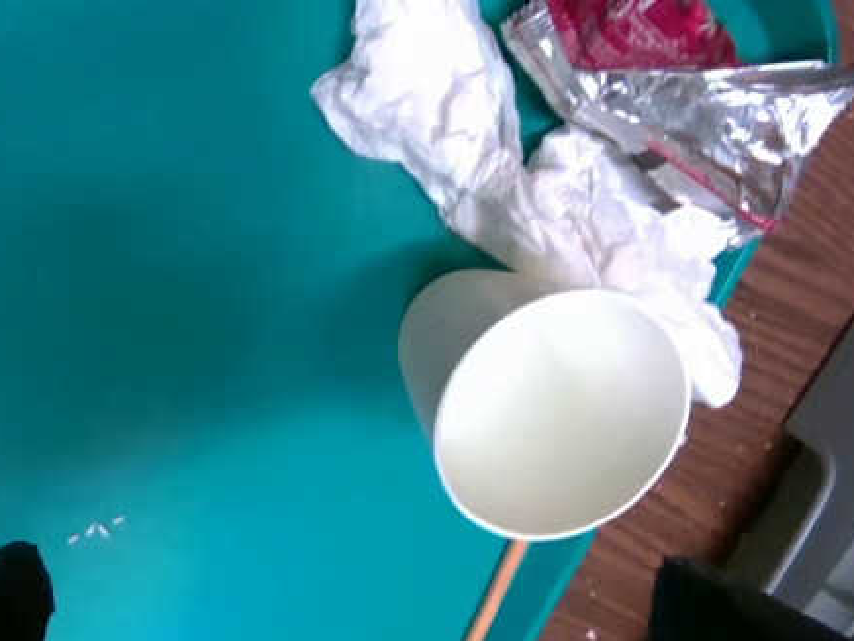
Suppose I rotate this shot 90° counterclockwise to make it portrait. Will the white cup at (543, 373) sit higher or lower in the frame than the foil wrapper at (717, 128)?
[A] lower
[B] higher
[A] lower
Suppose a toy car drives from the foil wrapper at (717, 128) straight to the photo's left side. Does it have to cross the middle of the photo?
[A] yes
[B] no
[A] yes
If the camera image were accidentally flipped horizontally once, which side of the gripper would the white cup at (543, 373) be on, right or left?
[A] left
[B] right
[A] left
